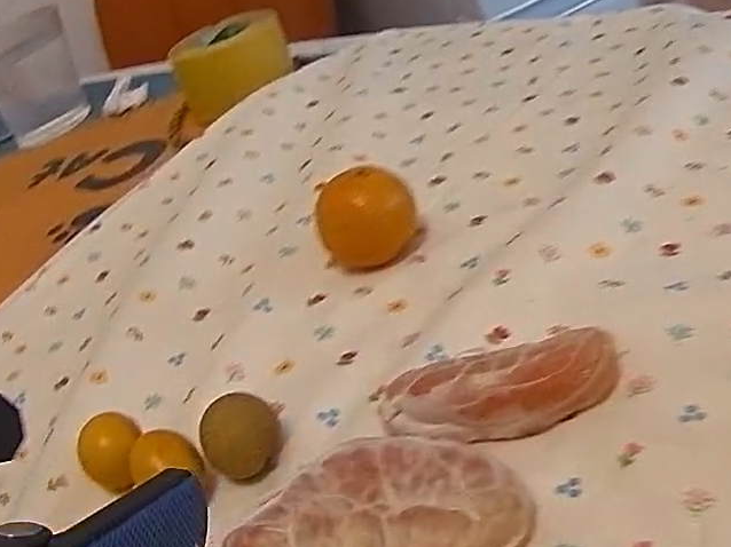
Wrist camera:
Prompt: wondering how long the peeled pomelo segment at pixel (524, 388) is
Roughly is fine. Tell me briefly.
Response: Probably 7 centimeters.

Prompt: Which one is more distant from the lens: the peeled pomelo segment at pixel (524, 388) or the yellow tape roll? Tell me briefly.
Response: the yellow tape roll

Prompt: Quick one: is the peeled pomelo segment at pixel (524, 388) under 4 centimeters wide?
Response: Yes.

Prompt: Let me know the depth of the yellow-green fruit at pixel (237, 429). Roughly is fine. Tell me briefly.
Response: Around 25 centimeters.

